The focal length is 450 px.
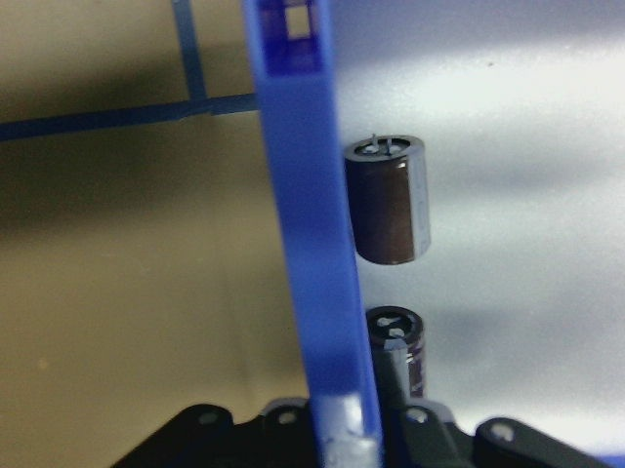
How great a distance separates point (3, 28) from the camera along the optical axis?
22.6cm

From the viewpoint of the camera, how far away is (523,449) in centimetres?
9.8

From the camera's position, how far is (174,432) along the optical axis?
0.344 ft

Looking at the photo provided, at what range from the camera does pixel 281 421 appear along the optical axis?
0.371 ft

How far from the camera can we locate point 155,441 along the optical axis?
0.335ft

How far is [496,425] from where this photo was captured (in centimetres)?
10.6

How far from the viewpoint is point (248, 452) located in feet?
0.33

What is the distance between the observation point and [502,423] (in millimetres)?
107
